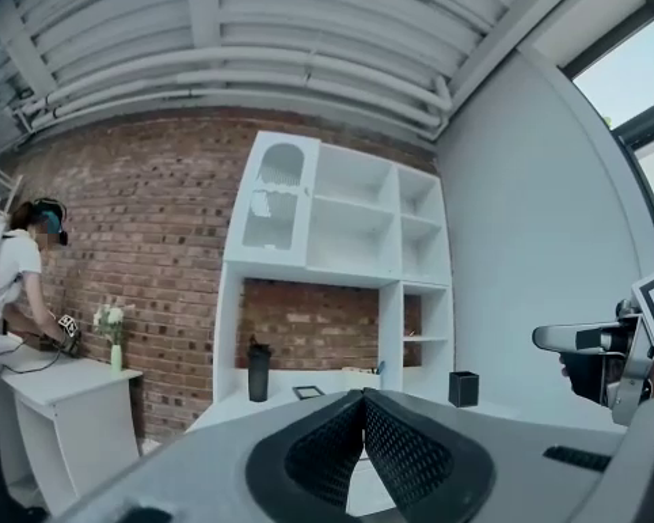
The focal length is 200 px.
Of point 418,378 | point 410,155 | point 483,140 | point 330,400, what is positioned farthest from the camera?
point 410,155

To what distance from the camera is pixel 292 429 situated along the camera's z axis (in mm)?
62

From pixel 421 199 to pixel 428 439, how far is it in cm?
135.2

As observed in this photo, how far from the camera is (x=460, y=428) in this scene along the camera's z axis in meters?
0.051

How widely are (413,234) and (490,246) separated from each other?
0.484 meters

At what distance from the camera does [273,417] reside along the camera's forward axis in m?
0.073

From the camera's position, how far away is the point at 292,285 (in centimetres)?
104.1

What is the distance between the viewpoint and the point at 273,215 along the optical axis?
79.7cm

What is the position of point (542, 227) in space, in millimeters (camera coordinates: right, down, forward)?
(1021, -204, 683)

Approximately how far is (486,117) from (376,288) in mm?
1426

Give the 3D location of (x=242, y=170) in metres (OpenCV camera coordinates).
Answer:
(-0.517, -0.555, 1.192)

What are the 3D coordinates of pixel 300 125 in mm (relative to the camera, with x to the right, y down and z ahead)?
(-208, -983, 1382)

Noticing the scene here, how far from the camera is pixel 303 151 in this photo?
35.65 inches

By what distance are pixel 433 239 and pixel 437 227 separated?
0.238 ft

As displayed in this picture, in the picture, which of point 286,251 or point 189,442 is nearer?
point 189,442

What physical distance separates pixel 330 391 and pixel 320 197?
2.814ft

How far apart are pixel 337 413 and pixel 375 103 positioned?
5.476ft

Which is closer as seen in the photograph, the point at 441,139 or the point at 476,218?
the point at 476,218

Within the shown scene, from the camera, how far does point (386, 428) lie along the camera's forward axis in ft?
0.232

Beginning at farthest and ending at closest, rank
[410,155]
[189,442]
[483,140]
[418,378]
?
[410,155]
[483,140]
[418,378]
[189,442]

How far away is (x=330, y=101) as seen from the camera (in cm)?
128.8

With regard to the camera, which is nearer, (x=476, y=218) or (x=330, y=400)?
(x=330, y=400)

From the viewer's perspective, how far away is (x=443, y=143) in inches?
59.51
